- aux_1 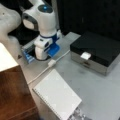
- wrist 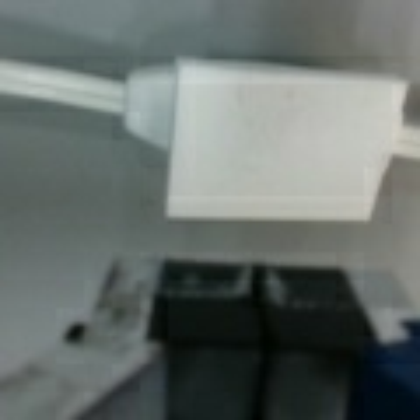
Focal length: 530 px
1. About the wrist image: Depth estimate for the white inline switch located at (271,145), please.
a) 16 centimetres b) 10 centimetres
b
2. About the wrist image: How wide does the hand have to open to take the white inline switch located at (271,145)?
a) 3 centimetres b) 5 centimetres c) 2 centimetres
a
